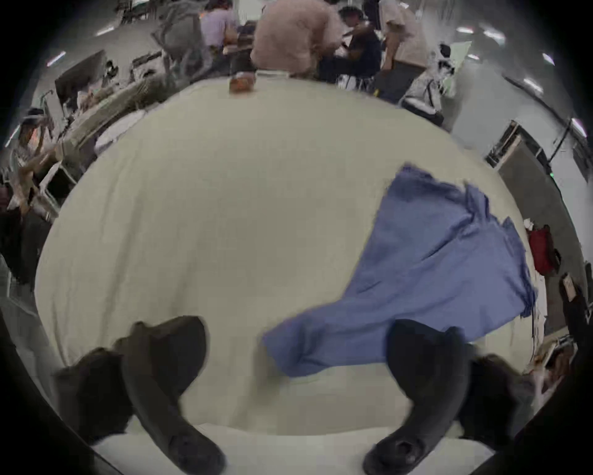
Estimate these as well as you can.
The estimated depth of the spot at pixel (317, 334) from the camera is 144 millimetres.
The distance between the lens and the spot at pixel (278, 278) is 180 millimetres.
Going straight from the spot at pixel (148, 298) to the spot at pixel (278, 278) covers 159 millimetres.
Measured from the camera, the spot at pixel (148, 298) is 149 millimetres away.
